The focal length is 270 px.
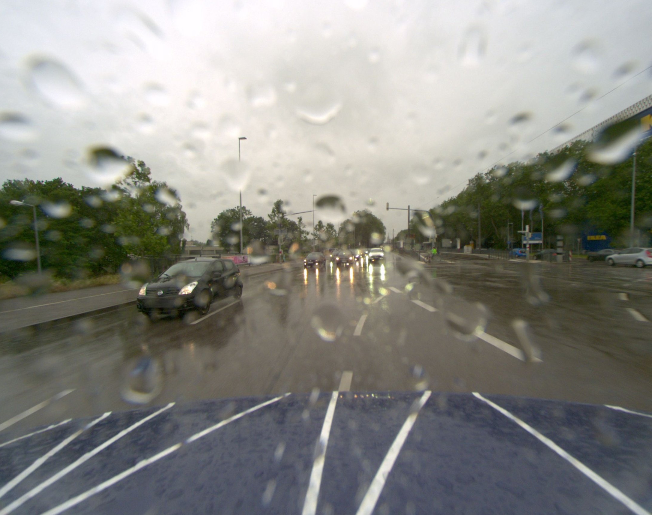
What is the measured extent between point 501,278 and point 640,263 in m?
14.7

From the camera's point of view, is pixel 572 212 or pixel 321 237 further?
pixel 321 237

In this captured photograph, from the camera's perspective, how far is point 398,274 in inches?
674

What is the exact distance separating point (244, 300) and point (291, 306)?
213cm

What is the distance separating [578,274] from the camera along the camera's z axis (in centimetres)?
4028

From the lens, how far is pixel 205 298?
7.43 m

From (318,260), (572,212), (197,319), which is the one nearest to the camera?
(197,319)

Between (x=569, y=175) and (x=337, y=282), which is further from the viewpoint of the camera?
(x=569, y=175)

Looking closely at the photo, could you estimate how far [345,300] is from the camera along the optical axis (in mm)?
9152

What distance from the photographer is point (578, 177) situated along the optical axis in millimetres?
47585

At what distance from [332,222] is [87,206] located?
162 ft

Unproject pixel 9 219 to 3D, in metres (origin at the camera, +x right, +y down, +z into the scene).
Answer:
(-33.55, -4.02, 30.33)

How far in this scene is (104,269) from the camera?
197 ft

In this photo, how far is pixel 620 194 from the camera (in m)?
35.8

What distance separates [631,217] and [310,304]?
164 feet

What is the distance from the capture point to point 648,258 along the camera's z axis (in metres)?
18.1

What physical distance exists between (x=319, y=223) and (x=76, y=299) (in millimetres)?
54646

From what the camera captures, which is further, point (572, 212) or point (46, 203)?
point (572, 212)

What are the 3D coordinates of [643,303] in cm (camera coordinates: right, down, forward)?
(876, 128, 721)

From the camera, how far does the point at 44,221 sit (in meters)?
32.1

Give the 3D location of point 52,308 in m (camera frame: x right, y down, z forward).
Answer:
(-8.27, 1.53, 8.63)

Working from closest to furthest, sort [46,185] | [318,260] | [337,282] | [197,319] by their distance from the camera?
[197,319]
[337,282]
[318,260]
[46,185]

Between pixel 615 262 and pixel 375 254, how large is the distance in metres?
21.5
